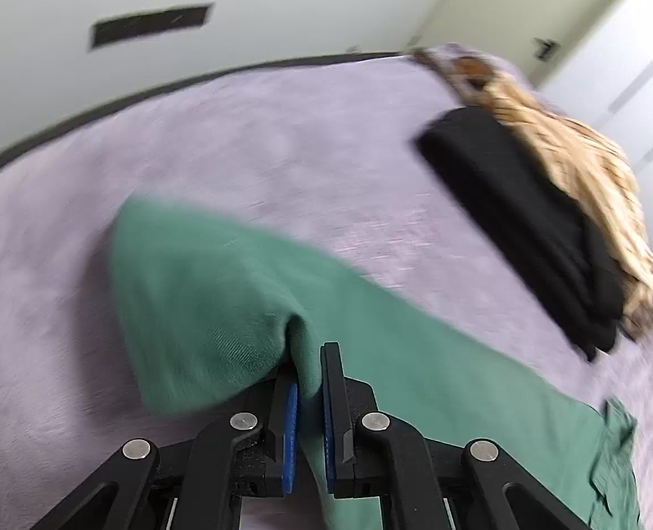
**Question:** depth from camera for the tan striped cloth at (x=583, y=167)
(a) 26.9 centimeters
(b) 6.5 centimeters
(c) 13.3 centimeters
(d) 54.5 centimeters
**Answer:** d

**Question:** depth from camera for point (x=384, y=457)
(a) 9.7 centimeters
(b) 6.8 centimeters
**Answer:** b

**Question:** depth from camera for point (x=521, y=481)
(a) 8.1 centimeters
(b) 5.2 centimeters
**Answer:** b

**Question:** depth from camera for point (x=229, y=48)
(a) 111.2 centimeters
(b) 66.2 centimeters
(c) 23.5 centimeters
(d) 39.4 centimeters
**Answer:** a

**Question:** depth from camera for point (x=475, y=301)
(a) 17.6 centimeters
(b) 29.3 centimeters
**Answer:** b

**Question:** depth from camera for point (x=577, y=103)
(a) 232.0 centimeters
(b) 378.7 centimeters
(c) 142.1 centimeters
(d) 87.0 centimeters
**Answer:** c

